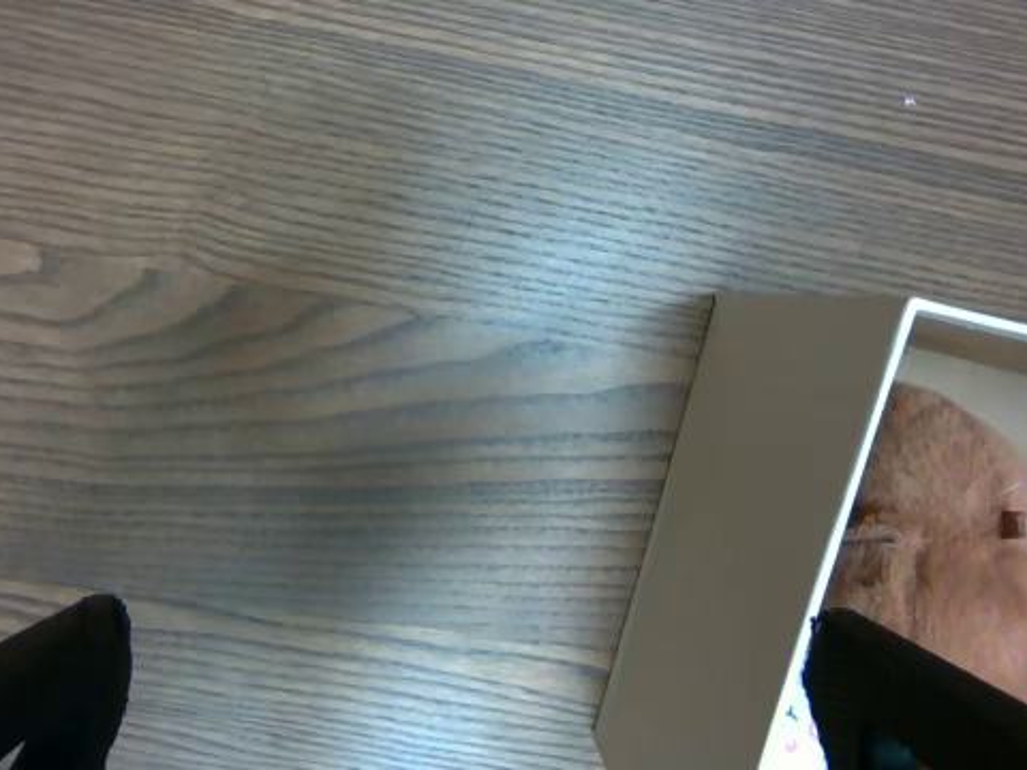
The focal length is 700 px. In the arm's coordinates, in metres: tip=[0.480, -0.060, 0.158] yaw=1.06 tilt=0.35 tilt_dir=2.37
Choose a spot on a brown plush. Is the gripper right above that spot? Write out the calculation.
Brown plush: pixel (953, 567)
Going straight down, the gripper lands at: (428, 424)
Offset right in the picture: about 0.126 m
Offset up in the picture: about -0.018 m
Picture right, in the arm's axes = (cos(yaw), sin(yaw)) = (cos(1.06), sin(1.06)) = (0.489, 0.872)
Picture up, in the arm's axes = (-sin(yaw), cos(yaw)) = (-0.872, 0.489)
Move = offset right * picture right + offset up * picture up = 0.126 * (0.489, 0.872) + (-0.018) * (-0.872, 0.489) = (0.077, 0.101) m
New position = tip + move = (0.480, -0.060) + (0.077, 0.101) = (0.557, 0.041) m
Distance to move = sqrt(0.077^2 + 0.101^2) = 0.127 m
Lined up (within 0.02 m)? 0.127 >= 0.02, so no
